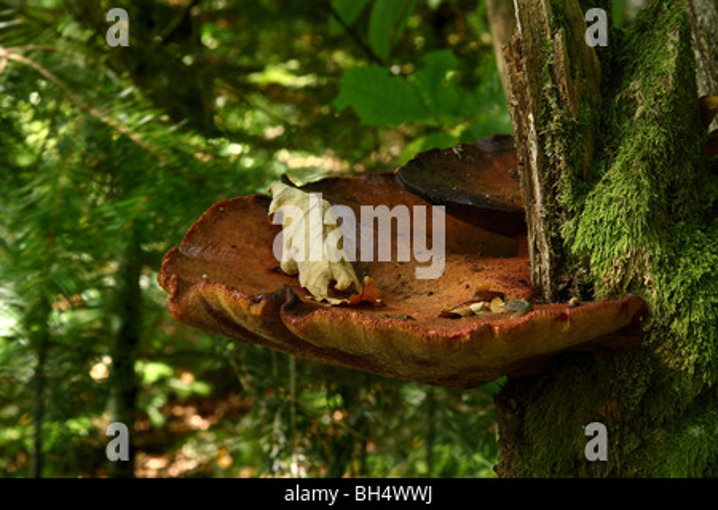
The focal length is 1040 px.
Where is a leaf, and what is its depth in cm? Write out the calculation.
Pixel: (311, 241)
Edge pixels: (283, 184), (337, 289)
Size in pixels = √((337 − 283)² + (289 − 184)²) = 118 px
True size ≈ 6.5 cm
Distance = focal length × true size ÷ size in pixels = 1040 × 6.5 ÷ 118 = 57.3 cm
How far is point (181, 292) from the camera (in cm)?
52.6
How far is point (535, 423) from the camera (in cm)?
56.4
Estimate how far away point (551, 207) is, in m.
0.544
